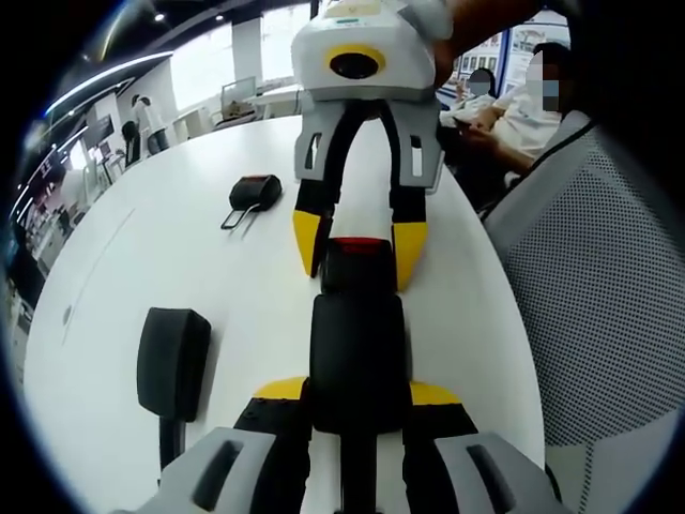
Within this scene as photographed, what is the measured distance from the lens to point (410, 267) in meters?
0.150

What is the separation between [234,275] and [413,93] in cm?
18.8

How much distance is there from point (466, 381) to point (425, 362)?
3.1 cm

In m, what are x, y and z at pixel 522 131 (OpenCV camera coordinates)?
(0.611, -0.521, 0.517)

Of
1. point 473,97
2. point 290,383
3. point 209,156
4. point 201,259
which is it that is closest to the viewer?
point 290,383

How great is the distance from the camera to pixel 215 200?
9.68 inches

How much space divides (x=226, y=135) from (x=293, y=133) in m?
0.246

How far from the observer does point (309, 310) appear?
0.504ft

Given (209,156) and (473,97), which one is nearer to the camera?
(209,156)

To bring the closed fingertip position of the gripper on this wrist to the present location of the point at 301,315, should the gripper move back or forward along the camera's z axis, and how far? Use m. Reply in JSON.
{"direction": "forward", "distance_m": 0.036}

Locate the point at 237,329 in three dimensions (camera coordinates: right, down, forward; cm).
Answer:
(-8.2, 3.8, 14.2)

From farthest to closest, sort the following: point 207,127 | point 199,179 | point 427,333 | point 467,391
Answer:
point 207,127
point 199,179
point 427,333
point 467,391

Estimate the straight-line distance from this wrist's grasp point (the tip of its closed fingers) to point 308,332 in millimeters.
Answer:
48

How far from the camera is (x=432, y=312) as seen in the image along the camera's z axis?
15.4 cm

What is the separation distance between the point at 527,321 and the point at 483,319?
0.069m

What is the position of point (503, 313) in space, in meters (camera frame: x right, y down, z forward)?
(0.121, 0.030, 0.152)

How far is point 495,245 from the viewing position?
21.5 centimetres

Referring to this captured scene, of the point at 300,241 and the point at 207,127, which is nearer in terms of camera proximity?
the point at 300,241

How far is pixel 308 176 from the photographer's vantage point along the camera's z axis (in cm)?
14.3

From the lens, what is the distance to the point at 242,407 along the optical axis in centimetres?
11.0

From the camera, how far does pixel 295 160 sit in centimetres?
14.2

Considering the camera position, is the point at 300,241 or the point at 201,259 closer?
the point at 300,241

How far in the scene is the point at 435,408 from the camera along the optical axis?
7.8 centimetres

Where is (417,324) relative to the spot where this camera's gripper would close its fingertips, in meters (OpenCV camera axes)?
(0.041, -0.025, 0.032)

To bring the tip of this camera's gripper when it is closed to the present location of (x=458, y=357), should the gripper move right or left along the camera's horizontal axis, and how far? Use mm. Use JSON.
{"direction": "right", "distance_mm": 67}

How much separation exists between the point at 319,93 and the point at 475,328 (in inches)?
7.69

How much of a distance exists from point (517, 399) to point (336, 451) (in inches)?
4.87
